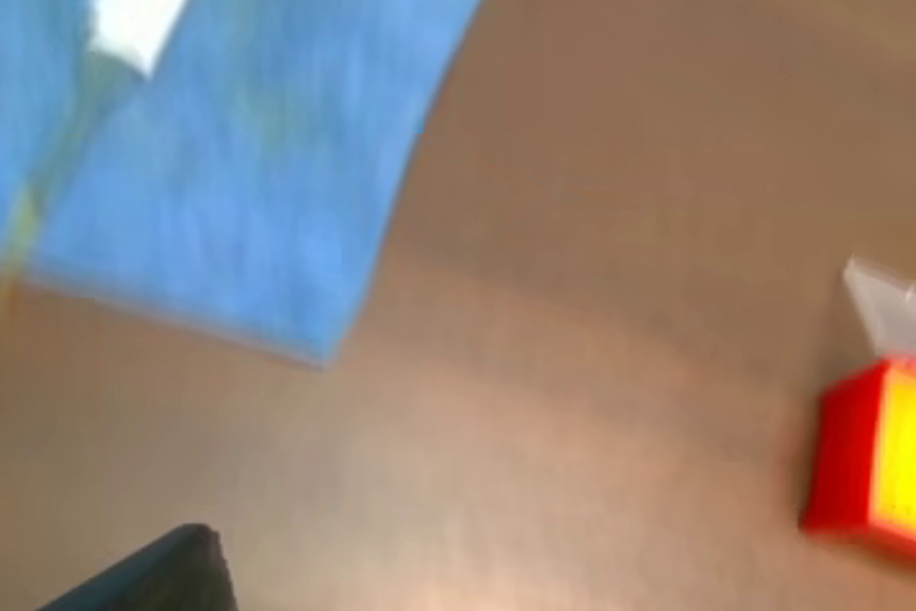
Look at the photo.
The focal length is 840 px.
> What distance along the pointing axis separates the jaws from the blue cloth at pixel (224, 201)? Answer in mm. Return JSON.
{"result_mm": 282}
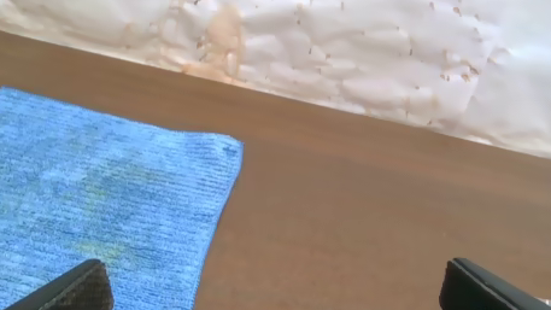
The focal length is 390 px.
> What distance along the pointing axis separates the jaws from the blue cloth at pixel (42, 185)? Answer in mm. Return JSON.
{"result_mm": 202}
